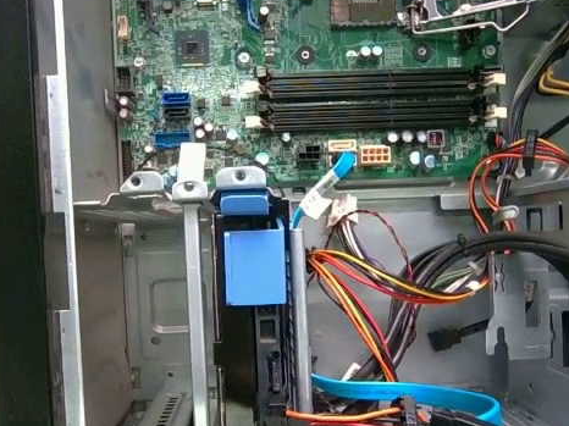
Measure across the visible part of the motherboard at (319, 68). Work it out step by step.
Physical size ≈ 23.3 cm
Edges: (117, 68), (491, 68)
Size in pixels = 491 - 117 = 374 px
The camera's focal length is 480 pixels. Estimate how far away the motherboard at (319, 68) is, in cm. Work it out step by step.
Depth = focal length · physical size / size in pixels = 480 · 23.3 / 374 = 29.9 cm
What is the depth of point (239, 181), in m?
0.166
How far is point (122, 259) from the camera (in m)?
0.320
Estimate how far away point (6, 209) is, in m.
0.151
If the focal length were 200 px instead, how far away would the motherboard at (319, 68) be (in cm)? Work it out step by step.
Depth = focal length · physical size / size in pixels = 200 · 23.3 / 374 = 12.5 cm
